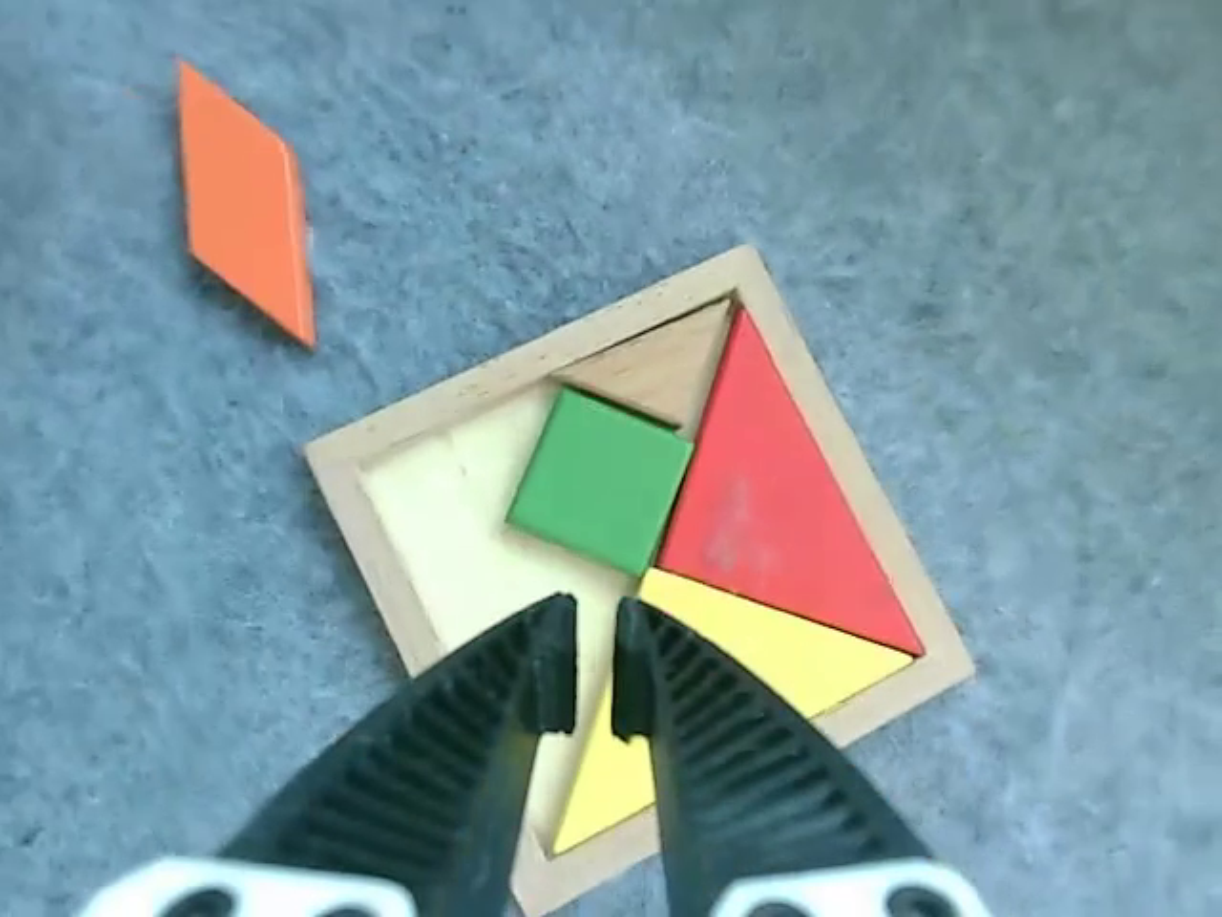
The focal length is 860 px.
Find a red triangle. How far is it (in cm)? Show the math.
Pixel: (766, 530)
Edge pixels: (664, 569), (835, 479)
Size in the image = √((835 - 664)² + (569 - 479)²) = 193 px
Physical size ≈ 4.7 cm
Depth = focal length × physical size / size in the image = 860 × 4.7 / 193 = 20.9 cm
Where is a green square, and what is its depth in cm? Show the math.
Pixel: (604, 472)
Edge pixels: (574, 549), (630, 413)
Size in the image = √((630 - 574)² + (549 - 413)²) = 147 px
Physical size ≈ 3.5 cm
Depth = focal length × physical size / size in the image = 860 × 3.5 / 147 = 20.5 cm
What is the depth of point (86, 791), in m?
0.193
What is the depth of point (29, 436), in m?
0.201
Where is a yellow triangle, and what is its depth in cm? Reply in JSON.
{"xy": [812, 663], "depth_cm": 20.3}
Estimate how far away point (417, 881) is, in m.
0.077
